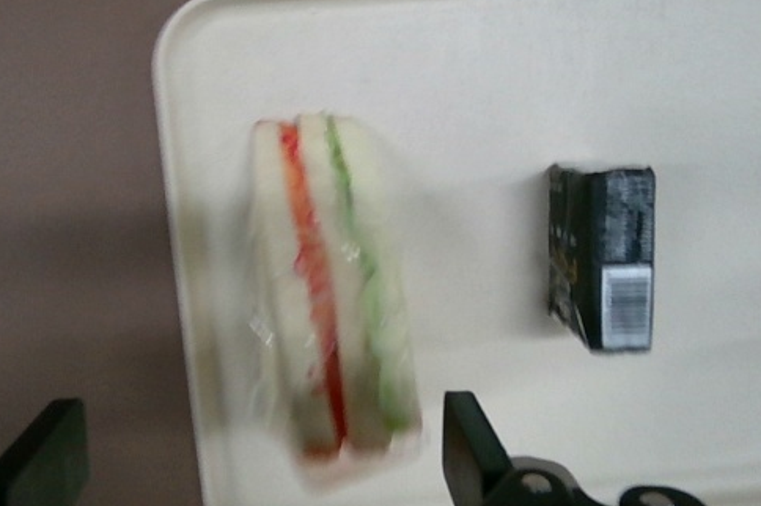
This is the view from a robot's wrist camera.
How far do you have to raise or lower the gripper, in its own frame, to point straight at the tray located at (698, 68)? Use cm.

Up by 9.2 cm

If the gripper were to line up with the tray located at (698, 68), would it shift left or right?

Right

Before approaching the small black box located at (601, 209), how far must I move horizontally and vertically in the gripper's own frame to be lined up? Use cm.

Right by 10.8 cm, up by 3.6 cm

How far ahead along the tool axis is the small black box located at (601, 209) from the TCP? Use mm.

77 mm

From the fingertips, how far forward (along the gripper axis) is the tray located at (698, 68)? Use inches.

5.5 in

